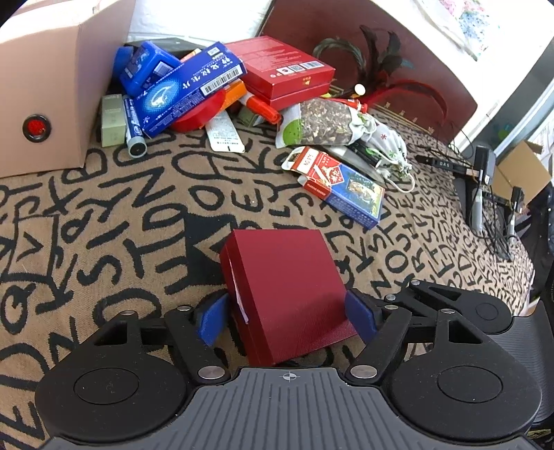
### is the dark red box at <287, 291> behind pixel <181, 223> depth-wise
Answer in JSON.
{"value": false}

